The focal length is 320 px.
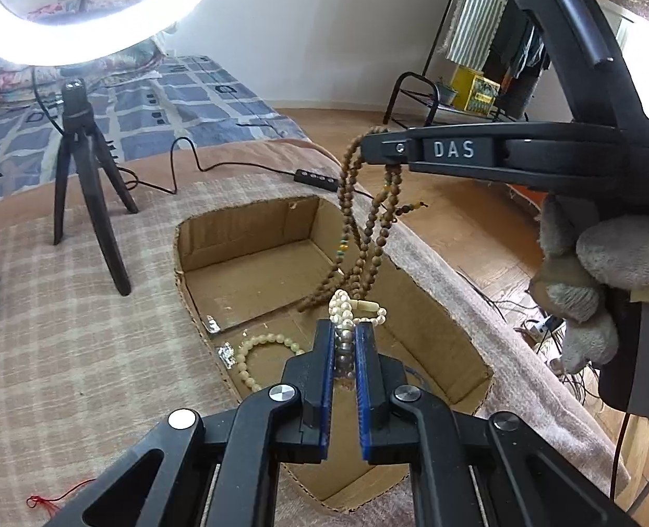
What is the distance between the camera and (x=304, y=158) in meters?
0.547

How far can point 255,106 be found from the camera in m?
0.751

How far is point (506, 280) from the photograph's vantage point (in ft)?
3.219

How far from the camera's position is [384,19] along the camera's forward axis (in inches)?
59.06

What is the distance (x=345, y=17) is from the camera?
1401 mm

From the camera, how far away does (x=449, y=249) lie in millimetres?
1032

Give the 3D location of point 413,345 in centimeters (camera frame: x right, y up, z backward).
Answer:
(8.2, -7.8, -28.6)

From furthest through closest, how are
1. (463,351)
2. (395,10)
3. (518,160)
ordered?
(395,10) → (463,351) → (518,160)

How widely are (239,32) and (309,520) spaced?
67.35 inches

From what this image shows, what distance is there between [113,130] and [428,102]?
62.91 inches

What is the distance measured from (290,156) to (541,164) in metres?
0.509

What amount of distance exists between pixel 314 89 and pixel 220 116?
1244 mm

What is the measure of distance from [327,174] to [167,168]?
25.8cm

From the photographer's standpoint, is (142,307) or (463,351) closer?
(463,351)

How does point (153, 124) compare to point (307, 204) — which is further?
point (153, 124)

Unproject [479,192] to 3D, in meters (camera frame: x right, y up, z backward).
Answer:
(0.773, 0.353, -1.446)

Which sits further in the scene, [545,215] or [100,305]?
[100,305]

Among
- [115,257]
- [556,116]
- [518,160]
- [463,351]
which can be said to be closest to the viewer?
[518,160]

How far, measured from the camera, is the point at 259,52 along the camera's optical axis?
4.449 feet

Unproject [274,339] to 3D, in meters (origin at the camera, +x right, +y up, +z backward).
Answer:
(-0.043, -0.065, -0.269)

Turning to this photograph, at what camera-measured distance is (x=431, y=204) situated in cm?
122.9

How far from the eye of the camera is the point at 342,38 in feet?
4.936

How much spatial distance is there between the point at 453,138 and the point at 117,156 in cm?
56.6
